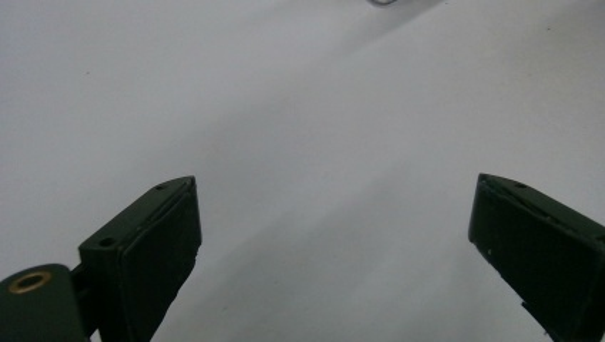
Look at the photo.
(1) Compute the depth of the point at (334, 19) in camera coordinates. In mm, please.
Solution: About 204mm.
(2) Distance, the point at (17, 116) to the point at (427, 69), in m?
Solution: approx 0.231m
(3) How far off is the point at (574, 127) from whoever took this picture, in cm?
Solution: It's 15.8cm away.
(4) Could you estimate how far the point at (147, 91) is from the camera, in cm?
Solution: Close to 17.5cm.
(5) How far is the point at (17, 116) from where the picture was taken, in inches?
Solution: Maybe 6.6in.
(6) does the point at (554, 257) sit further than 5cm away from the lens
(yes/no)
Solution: Yes.
